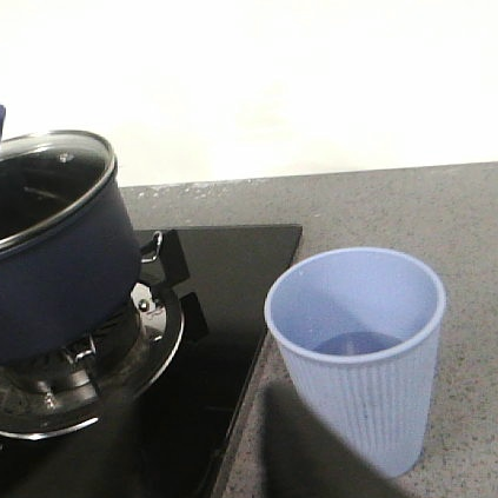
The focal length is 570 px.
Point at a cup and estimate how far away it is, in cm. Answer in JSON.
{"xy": [353, 314], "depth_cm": 31.3}
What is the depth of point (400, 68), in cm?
50.7
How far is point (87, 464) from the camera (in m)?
0.083
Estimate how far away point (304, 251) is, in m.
0.496
